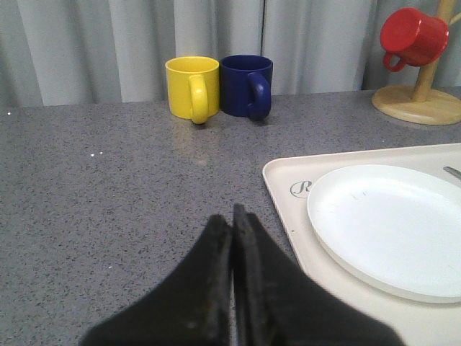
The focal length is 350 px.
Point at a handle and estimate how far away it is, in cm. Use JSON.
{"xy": [260, 108], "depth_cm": 54.4}
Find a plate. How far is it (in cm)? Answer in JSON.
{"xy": [386, 221], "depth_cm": 37.0}
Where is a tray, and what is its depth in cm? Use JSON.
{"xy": [423, 324], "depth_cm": 27.5}
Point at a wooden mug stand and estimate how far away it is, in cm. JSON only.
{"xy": [420, 104], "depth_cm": 60.5}
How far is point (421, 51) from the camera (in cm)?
51.3
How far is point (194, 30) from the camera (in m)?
0.60
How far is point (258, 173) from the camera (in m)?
0.45
